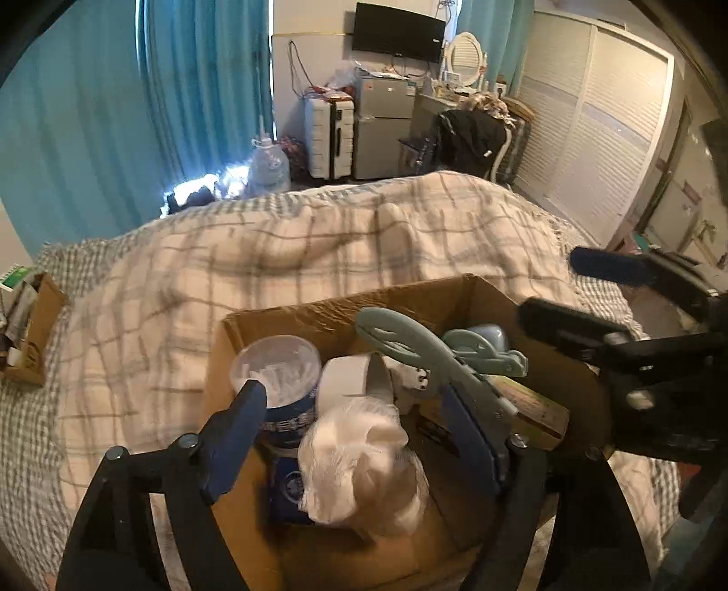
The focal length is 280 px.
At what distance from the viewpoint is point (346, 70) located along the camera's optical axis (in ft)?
4.785

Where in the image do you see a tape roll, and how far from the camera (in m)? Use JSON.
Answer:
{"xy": [351, 378], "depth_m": 0.170}

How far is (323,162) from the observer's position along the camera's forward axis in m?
1.708

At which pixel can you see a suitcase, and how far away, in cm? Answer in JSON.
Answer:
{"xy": [330, 137], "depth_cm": 156.2}

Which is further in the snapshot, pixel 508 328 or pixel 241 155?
pixel 241 155

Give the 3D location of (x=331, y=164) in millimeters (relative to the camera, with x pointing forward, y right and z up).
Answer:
(1728, -150, 997)

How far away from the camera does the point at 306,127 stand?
1.650 meters

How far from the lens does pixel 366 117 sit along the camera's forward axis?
5.031 feet

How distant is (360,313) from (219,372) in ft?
0.339

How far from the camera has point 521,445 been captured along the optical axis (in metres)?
0.065

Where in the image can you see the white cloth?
(360, 468)

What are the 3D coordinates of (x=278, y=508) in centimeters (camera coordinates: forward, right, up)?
(14.9, -5.0, -13.4)

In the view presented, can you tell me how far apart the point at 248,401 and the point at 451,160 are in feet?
4.720

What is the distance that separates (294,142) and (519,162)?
200.5 cm

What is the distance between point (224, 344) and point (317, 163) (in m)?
1.847

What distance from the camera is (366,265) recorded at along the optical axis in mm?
335

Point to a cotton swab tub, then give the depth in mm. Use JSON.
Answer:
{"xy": [275, 368], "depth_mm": 173}

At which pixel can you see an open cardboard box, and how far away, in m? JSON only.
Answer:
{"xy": [328, 309], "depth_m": 0.198}

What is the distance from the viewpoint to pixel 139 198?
1.235 meters

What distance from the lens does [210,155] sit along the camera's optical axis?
5.732 feet

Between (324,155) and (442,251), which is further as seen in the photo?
(324,155)

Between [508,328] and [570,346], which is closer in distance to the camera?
[570,346]
